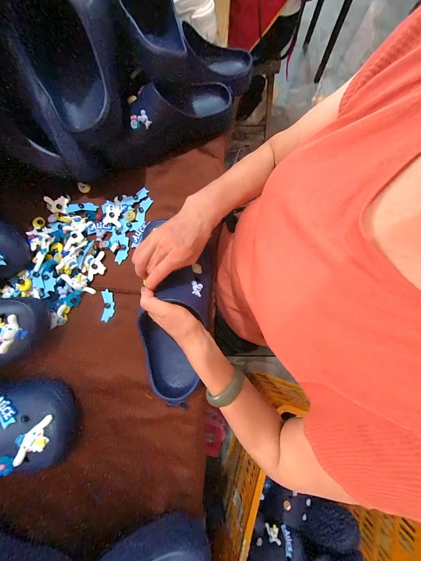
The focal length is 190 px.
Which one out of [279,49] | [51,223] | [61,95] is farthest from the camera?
[279,49]

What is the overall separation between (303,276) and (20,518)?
0.57m

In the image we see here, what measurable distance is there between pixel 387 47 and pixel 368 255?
0.18m

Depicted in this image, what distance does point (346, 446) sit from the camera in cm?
18.4

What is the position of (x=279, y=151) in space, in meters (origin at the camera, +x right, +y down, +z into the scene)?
(0.111, -0.207, 0.296)

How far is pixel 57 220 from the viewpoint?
40.6cm

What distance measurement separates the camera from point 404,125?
0.15 metres

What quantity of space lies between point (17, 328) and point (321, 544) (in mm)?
1070

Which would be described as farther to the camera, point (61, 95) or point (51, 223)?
point (51, 223)

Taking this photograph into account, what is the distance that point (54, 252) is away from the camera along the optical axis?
15.16 inches

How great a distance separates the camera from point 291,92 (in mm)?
1446

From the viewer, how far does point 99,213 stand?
40.7cm

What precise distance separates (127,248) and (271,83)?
1.09 metres

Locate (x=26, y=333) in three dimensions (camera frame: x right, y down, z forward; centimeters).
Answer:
(-29.6, 8.6, 29.9)

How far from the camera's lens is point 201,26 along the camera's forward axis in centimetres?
43.2

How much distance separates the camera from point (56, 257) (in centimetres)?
37.9

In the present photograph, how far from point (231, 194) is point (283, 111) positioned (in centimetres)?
143.1

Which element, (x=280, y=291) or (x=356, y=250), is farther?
(x=280, y=291)

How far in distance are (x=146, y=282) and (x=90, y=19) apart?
1.405 ft

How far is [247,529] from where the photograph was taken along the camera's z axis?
1.581 ft

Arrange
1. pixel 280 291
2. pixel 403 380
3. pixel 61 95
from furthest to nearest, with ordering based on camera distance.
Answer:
pixel 61 95, pixel 280 291, pixel 403 380

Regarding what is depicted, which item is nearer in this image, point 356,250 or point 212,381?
point 356,250

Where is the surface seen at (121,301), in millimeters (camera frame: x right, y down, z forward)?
(-180, 43, 373)
